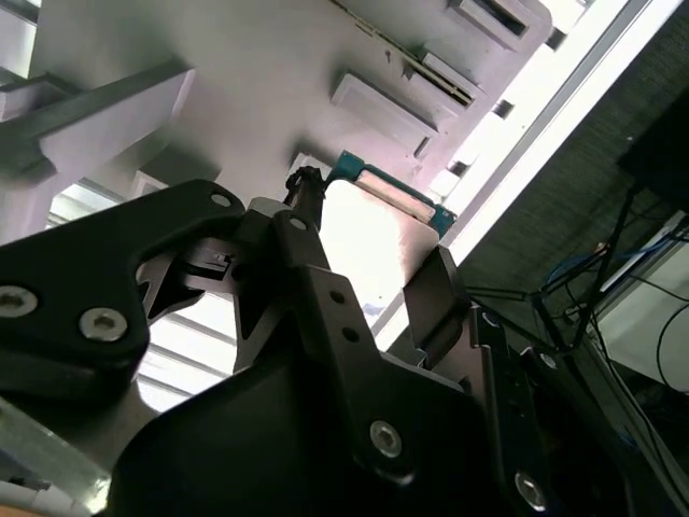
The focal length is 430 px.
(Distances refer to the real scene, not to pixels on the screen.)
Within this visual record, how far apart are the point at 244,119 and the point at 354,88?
0.210 ft

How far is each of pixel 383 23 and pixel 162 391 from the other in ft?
1.085

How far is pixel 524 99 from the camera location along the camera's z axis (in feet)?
0.748

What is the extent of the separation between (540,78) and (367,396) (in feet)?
0.709

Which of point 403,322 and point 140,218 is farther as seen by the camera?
point 403,322

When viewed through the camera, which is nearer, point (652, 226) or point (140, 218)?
point (140, 218)

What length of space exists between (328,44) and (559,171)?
1072mm

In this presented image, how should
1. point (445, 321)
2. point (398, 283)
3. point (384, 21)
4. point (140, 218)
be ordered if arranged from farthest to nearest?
1. point (384, 21)
2. point (398, 283)
3. point (445, 321)
4. point (140, 218)

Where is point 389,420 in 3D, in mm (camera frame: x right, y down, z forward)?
(7, 26, 68)

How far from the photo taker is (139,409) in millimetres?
67

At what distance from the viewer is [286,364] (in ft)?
0.260

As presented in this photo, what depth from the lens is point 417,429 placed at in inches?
2.72

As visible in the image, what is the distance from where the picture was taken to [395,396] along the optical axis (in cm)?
7.3

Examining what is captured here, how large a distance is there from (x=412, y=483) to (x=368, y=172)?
0.316 ft

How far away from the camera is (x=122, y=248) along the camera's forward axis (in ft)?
0.260

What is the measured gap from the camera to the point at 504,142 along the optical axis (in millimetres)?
241

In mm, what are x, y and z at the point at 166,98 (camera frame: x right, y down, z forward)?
(-86, -76, 207)

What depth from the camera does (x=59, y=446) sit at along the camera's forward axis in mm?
58

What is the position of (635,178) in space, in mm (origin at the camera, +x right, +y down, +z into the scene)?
(736, -193, 1061)

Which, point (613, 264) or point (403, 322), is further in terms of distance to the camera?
point (613, 264)

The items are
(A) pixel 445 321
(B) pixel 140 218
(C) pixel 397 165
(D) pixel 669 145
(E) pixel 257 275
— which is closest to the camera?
(B) pixel 140 218

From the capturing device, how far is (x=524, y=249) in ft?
4.066

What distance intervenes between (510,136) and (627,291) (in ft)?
3.742
